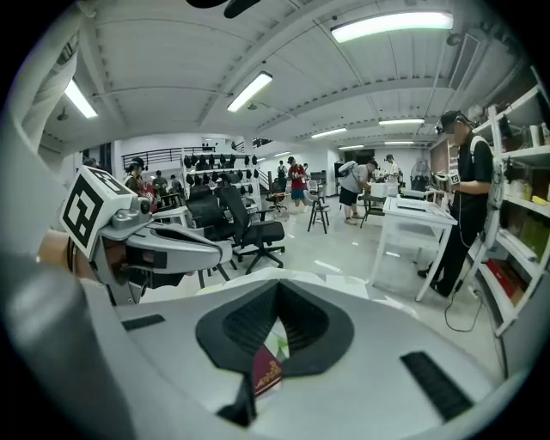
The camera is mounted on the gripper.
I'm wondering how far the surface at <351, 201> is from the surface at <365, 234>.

841 millimetres

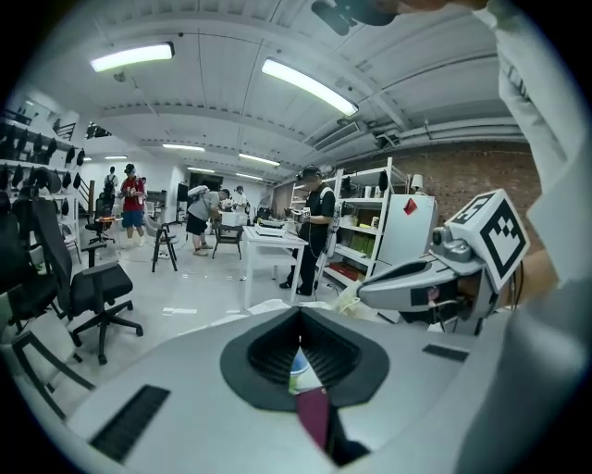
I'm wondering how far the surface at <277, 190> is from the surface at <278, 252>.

4391 millimetres

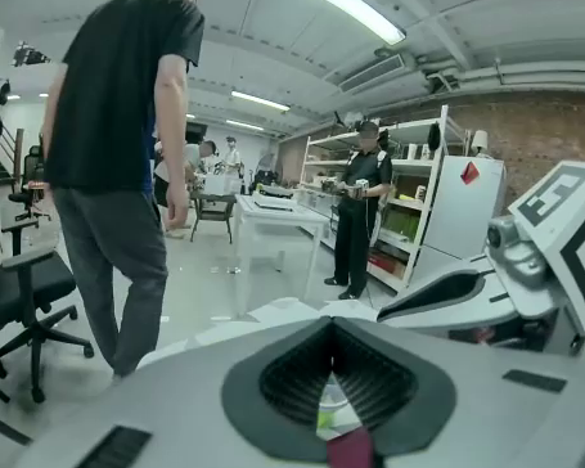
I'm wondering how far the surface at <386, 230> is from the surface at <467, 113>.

1745 millimetres

